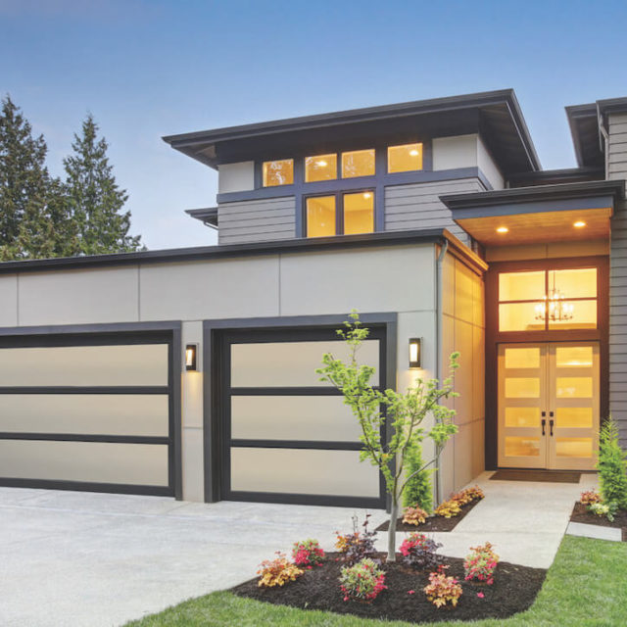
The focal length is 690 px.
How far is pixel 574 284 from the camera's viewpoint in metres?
11.8

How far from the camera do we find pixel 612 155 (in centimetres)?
1062

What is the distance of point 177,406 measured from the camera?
31.8ft

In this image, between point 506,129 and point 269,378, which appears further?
point 506,129

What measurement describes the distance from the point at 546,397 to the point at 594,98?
147ft

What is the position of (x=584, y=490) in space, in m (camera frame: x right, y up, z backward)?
(3.88, -2.53, -9.86)

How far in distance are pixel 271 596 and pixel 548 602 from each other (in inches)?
80.4

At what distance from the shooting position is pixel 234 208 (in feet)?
45.9

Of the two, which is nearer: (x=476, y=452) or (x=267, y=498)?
(x=267, y=498)

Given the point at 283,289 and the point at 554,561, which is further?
the point at 283,289

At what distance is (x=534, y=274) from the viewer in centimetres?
1202

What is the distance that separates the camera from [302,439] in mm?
9289

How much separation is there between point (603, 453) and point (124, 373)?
6707 millimetres

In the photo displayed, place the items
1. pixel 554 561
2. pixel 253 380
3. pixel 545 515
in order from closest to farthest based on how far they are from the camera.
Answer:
pixel 554 561 → pixel 545 515 → pixel 253 380

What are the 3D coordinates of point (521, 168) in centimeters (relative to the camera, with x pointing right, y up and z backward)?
(445, 309, -1470)

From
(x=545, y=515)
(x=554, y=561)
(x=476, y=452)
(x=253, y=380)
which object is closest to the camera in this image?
(x=554, y=561)

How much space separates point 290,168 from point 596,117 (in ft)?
18.4

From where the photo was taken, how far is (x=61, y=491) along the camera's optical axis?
34.3ft

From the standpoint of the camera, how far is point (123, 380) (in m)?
10.3

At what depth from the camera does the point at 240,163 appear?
14.0m

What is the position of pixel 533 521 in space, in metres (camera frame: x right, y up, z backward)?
(2.51, -2.37, -7.85)

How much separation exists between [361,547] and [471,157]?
8486 millimetres

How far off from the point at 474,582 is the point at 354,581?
0.97 meters
